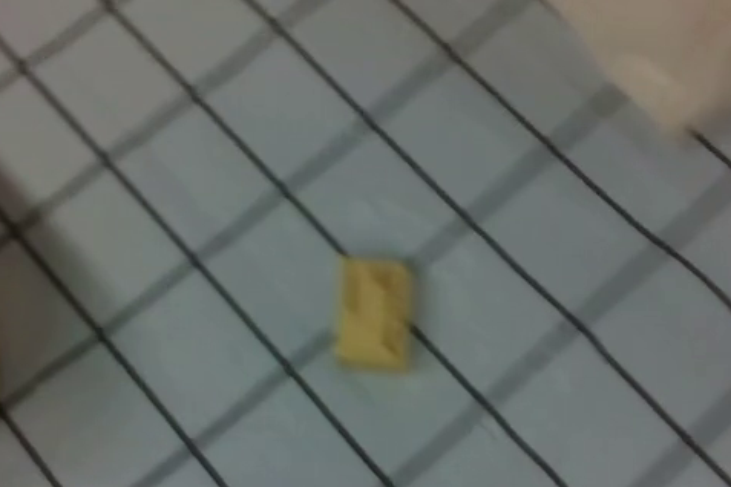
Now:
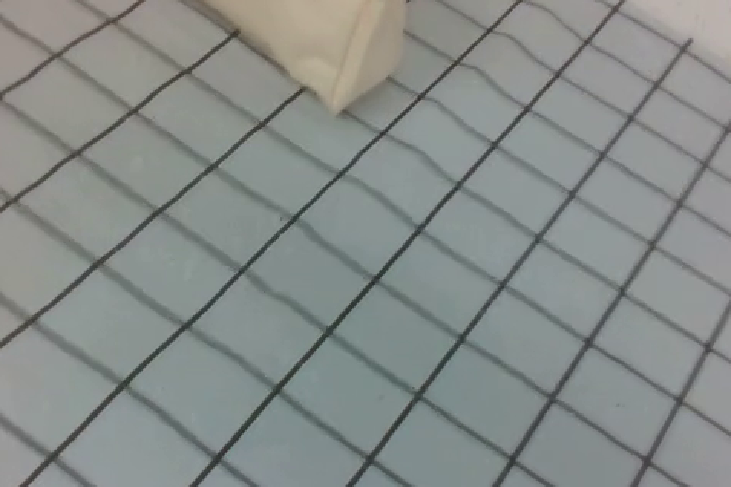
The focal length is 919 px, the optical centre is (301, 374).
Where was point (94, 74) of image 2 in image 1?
[337, 62]
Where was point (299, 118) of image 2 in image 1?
[621, 139]
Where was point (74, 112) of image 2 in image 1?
[300, 124]
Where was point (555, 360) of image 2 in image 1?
out of view
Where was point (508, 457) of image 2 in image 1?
out of view
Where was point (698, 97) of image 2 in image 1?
out of view
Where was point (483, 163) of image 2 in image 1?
out of view
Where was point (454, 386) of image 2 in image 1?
out of view
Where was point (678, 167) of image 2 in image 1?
out of view
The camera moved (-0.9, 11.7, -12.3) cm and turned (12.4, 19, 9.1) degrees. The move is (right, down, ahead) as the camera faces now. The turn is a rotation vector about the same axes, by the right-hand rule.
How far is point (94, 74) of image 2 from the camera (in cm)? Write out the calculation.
Same point in image 1: (337, 62)
Lens distortion: small
Corrected for the turn = (337, 62) rotated by (-12.4, -19, -9.1) degrees = (-5, 285)
Shift in y = 285 − 74 = 211 px
Pixels from centre = 285 − 374 = -89 px
Depth = (focal length × move down − pixels from centre × move ahead) ÷ shift = (919 × 11.7 − (-89) × (-12.3)) ÷ 211 = (10752.3 − 1094.7) ÷ 211 = 9657.6 ÷ 211 = 45.8 cm
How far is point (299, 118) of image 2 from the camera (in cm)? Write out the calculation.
Same point in image 1: (621, 139)
Lens distortion: small
Corrected for the turn = (621, 139) rotated by (-12.4, -19, -9.1) degrees = (277, 330)
Shift in y = 330 − 118 = 212 px
Pixels from centre = 330 − 374 = -44 px
Depth = (focal length × move down − pixels from centre × move ahead) ÷ shift = (919 × 11.7 − (-44) × (-12.3)) ÷ 212 = (10752.3 − 541.2) ÷ 212 = 10211.1 ÷ 212 = 48.2 cm
